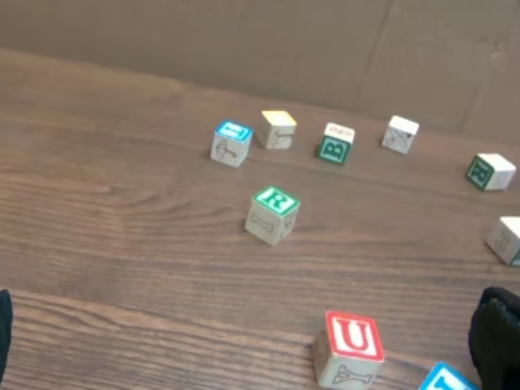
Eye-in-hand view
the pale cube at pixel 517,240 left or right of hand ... Right
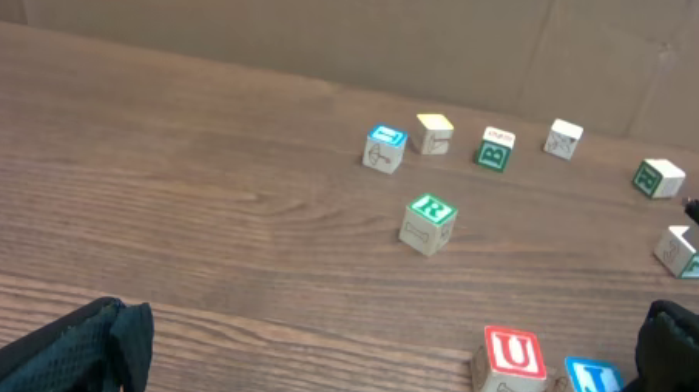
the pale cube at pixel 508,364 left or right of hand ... Right
